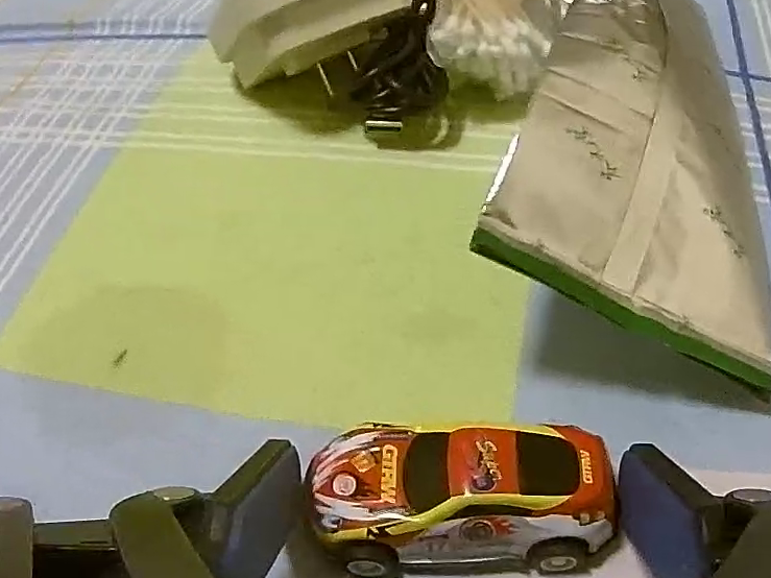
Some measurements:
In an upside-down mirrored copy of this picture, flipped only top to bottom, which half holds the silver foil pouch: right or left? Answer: right
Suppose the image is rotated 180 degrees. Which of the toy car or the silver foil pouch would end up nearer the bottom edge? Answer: the silver foil pouch
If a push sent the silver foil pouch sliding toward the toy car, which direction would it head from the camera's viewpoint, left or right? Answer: left
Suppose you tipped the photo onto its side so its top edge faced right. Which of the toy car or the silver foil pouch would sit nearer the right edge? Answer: the silver foil pouch
